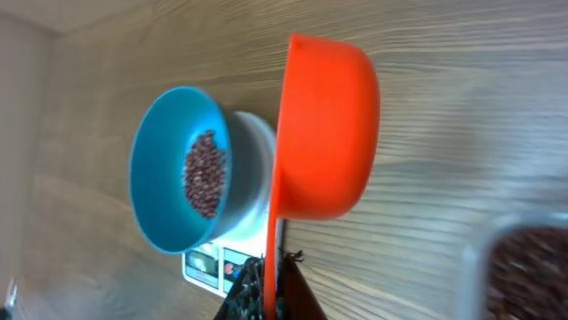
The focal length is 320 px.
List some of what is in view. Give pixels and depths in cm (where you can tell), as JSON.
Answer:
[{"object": "red-orange scoop", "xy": [328, 128], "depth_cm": 8.7}, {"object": "white scale", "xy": [250, 242], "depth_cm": 35.4}, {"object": "blue bowl", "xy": [156, 193], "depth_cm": 37.9}, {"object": "clear tub", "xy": [476, 268]}, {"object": "wooden table", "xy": [478, 59], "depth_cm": 26.1}]

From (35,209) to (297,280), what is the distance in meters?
1.00

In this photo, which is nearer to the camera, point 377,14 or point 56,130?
point 377,14

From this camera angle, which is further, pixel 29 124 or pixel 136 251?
pixel 29 124

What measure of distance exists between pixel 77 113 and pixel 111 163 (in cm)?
22.0

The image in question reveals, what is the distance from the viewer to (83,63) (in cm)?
73.1

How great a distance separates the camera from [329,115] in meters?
0.09

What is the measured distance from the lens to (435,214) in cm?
26.9

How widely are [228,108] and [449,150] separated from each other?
271 mm

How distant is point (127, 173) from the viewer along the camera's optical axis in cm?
56.6

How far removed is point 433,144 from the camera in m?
0.28

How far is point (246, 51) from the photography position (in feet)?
1.37

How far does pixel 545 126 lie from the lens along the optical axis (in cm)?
23.2

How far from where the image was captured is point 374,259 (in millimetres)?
296

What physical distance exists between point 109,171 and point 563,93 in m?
0.65

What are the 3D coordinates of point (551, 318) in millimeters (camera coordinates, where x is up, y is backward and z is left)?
(-91, -188, -153)

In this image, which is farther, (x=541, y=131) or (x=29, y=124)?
(x=29, y=124)

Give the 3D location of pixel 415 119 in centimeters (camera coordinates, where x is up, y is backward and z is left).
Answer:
(3.6, -28.5, -11.6)
